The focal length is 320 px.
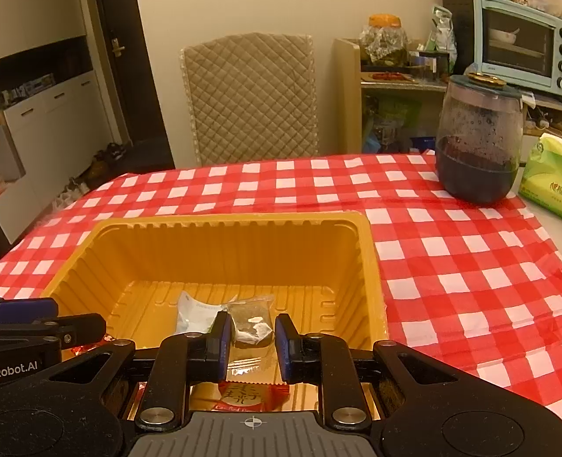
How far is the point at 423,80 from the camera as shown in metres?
0.869

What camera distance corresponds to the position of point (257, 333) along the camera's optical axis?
131 mm

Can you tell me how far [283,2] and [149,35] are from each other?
54.8 cm

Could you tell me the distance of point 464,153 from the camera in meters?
0.366

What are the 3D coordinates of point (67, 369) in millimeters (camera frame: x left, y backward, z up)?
(54, -65, -36)

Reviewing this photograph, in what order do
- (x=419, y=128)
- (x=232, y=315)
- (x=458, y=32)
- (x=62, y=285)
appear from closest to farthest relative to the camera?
(x=232, y=315) → (x=62, y=285) → (x=458, y=32) → (x=419, y=128)

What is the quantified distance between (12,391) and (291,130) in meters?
1.091

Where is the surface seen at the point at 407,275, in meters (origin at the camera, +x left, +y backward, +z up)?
(-0.125, -0.306, -0.045)

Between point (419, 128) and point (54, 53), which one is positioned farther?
point (54, 53)

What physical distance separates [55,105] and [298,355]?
2757 mm

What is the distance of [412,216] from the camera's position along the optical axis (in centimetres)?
38.1

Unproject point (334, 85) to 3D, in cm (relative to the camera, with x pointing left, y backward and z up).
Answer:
(-21.5, -118.5, 55.6)

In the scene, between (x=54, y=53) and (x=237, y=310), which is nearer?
(x=237, y=310)

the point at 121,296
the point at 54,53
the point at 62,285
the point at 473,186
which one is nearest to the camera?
the point at 62,285

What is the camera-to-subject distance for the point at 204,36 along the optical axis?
109.4cm

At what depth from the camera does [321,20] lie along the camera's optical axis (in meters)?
1.043

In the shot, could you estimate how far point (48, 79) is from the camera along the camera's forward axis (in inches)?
78.44

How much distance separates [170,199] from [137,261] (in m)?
0.170

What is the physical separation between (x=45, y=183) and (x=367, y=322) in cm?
252.4

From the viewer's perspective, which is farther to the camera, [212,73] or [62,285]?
[212,73]

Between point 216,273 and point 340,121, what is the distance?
3.356 feet

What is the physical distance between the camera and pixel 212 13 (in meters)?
1.041

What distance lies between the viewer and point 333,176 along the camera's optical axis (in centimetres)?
48.2
